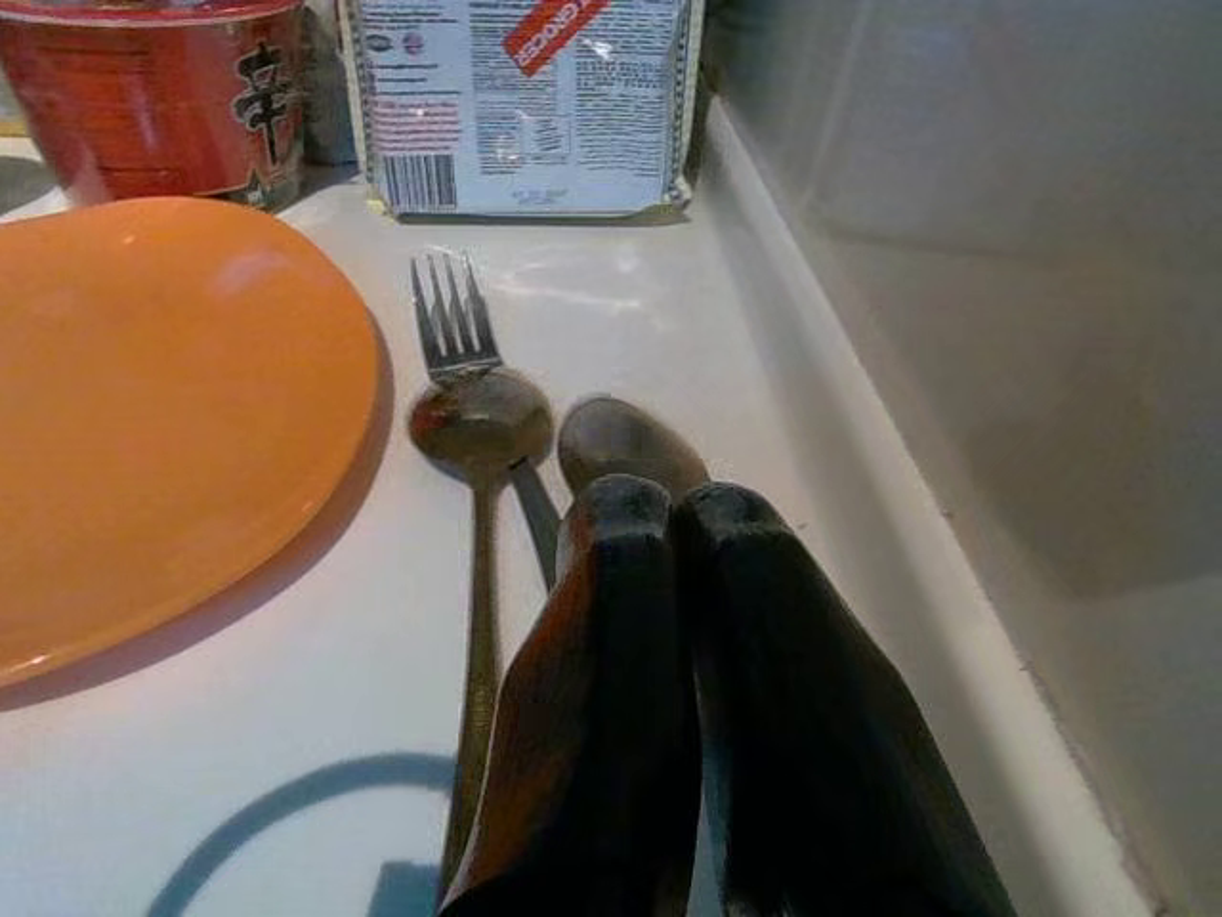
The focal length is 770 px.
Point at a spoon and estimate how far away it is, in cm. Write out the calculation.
Pixel: (623, 440)
Edge pixels: (557, 444), (695, 451)
Size in pixels = √((695 - 557)² + (451 - 444)²) = 138 px
True size ≈ 4.2 cm
Distance = focal length · true size / size in pixels = 770 · 4.2 / 138 = 23.4 cm
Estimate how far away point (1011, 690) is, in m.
0.142
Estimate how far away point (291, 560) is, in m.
0.191
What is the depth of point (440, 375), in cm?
26.1
